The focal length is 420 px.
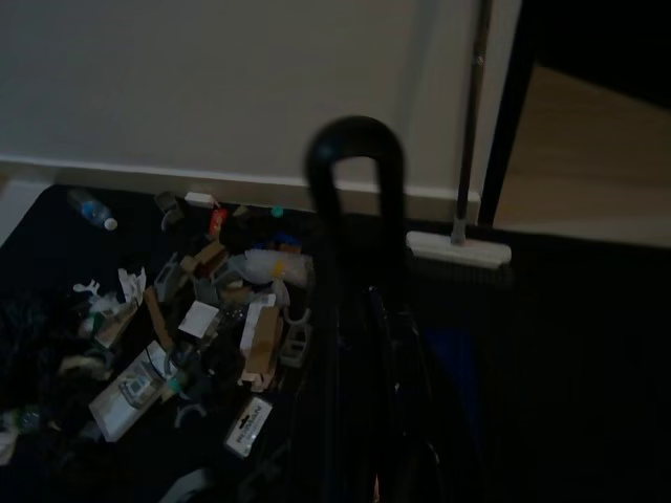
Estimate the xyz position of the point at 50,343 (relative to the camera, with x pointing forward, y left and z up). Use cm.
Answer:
(87.9, 59.6, -19.5)

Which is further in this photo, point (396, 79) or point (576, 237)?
point (576, 237)

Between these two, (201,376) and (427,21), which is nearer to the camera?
(427,21)

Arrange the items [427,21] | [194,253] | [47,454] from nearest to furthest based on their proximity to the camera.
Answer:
[427,21] < [47,454] < [194,253]

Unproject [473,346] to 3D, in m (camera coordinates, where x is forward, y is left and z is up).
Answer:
(0.829, -0.266, -0.188)

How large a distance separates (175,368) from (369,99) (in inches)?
25.61

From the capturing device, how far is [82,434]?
2.731 ft

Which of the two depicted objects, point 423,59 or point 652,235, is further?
point 652,235

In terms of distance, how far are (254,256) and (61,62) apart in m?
0.551

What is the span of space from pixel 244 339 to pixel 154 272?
0.324 metres

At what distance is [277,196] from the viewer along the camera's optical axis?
105.3 centimetres

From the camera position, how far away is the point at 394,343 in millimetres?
76

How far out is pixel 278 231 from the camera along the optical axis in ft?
3.391

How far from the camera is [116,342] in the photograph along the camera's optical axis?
89.9 centimetres

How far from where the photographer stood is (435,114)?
0.751 meters

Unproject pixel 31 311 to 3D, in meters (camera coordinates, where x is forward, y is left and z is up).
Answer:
(0.895, 0.646, -0.132)

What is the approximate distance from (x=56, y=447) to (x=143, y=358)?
0.212 m

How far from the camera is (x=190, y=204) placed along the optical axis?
1153mm

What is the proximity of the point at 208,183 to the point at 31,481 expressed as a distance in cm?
72.3

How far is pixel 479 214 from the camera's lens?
0.949m

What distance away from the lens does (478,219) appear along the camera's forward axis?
3.158 feet

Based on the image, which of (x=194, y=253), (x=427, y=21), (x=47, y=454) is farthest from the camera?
(x=194, y=253)

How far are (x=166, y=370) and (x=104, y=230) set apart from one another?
1.671 feet
